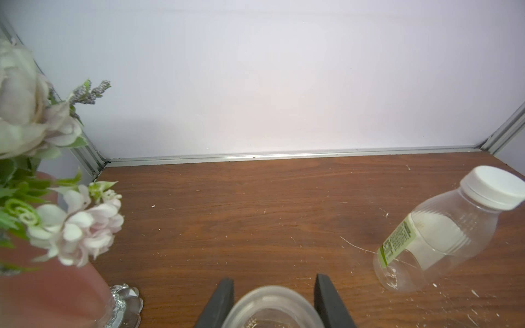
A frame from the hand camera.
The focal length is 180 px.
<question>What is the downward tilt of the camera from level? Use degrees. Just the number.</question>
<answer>39</answer>
